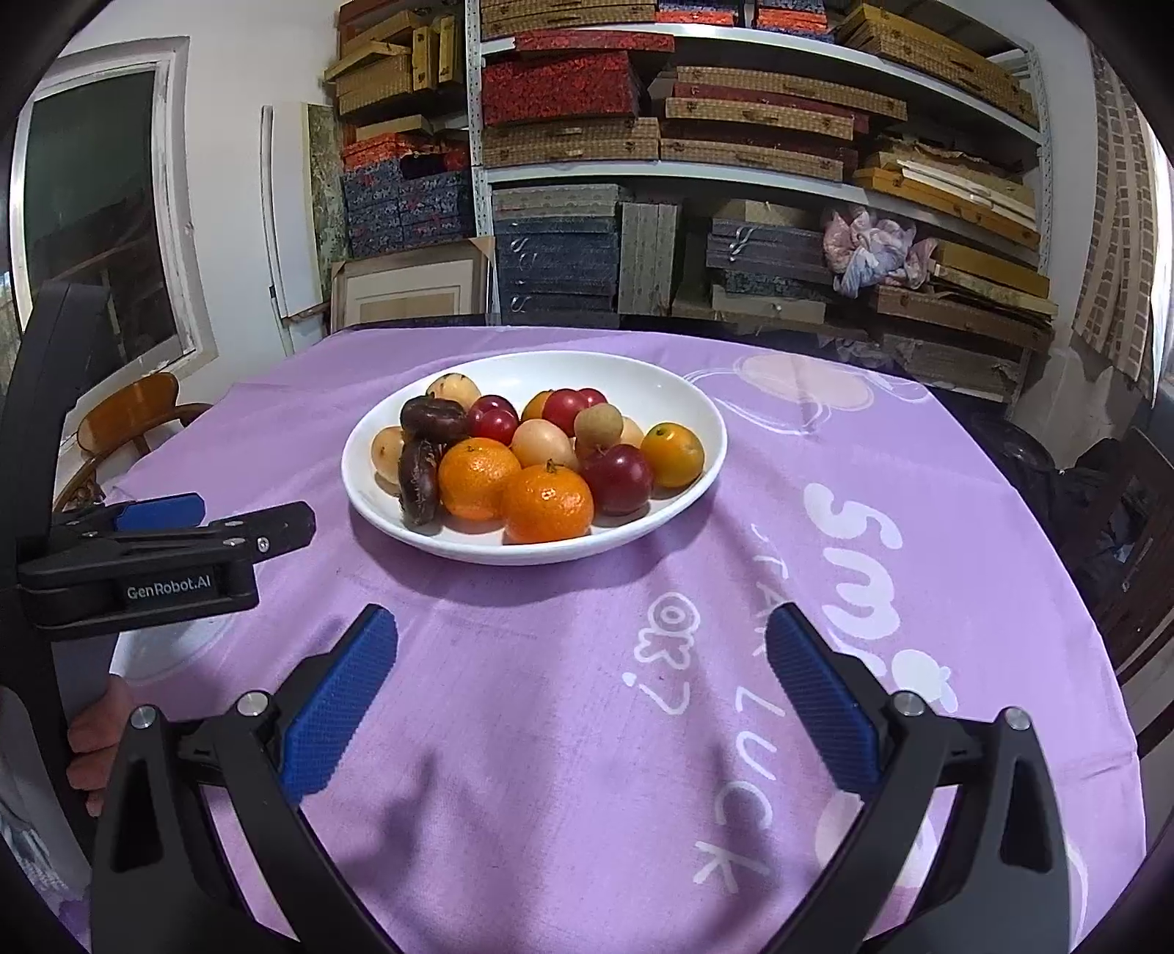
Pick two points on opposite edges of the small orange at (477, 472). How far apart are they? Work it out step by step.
Real size ≈ 4.6 cm
Edges: (458, 517), (492, 439)
Apparent size = √((492 - 458)² + (517 - 439)²) = 85 px
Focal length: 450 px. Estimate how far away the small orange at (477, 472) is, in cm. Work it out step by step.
Depth = focal length · real size / apparent size = 450 · 4.6 / 85 = 24.4 cm
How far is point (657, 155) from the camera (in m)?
0.993
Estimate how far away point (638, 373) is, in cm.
36.5
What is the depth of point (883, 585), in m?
0.208
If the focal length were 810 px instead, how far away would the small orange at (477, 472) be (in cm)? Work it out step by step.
Depth = focal length · real size / apparent size = 810 · 4.6 / 85 = 43.8 cm
